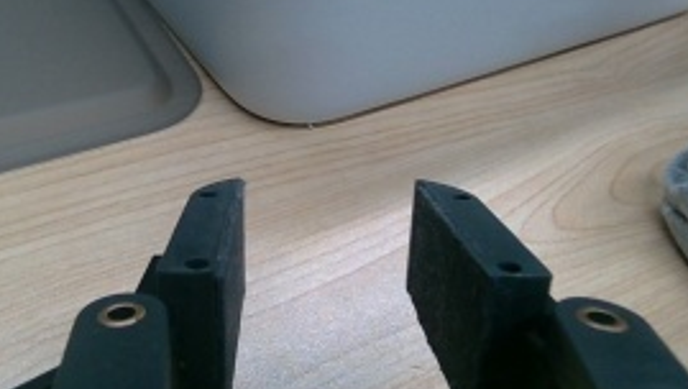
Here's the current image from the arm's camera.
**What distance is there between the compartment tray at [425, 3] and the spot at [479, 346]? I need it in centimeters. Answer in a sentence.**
The spot at [479, 346] lies at a distance from the compartment tray at [425, 3] of about 13 cm.

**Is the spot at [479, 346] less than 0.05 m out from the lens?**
No

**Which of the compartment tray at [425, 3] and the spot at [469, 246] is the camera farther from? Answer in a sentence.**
Of the compartment tray at [425, 3] and the spot at [469, 246], the more distant from the viewpoint is the compartment tray at [425, 3].

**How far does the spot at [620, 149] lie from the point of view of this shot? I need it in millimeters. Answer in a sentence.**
Measured from the camera, the spot at [620, 149] is 222 mm away.

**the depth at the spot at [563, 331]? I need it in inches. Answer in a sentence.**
From the lens, the spot at [563, 331] is about 3 in away.

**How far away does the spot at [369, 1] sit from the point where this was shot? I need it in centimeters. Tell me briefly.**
The depth of the spot at [369, 1] is 17 cm.

